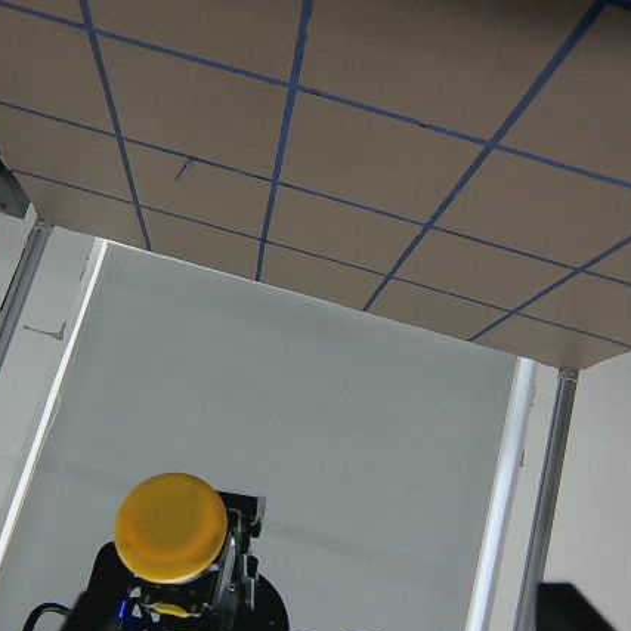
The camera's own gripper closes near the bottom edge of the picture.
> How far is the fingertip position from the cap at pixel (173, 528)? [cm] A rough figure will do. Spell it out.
Seventeen centimetres
